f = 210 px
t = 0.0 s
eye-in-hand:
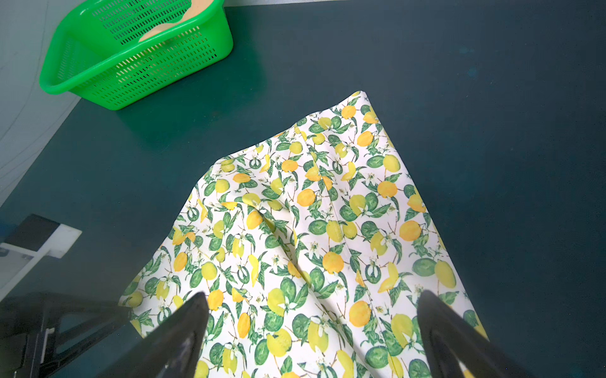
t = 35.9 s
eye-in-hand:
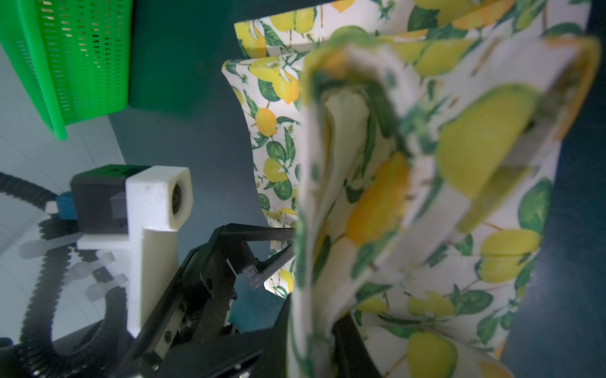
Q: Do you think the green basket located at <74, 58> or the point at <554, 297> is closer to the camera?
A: point at <554, 297>
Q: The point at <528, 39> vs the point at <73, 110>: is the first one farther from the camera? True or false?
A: false
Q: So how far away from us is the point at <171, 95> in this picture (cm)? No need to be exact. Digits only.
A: 28
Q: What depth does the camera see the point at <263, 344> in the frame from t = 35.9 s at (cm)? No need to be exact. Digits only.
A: 11
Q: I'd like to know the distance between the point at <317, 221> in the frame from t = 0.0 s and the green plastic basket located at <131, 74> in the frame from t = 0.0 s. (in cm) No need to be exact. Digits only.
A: 44
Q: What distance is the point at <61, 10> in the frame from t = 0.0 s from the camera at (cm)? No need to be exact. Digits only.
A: 49
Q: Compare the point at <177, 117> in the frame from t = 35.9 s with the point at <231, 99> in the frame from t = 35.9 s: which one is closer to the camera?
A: point at <231, 99> in the frame from t = 35.9 s
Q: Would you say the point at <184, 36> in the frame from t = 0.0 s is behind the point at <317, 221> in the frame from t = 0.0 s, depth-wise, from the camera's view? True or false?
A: true
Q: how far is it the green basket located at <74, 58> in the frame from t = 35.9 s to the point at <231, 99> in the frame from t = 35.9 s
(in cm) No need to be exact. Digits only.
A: 23
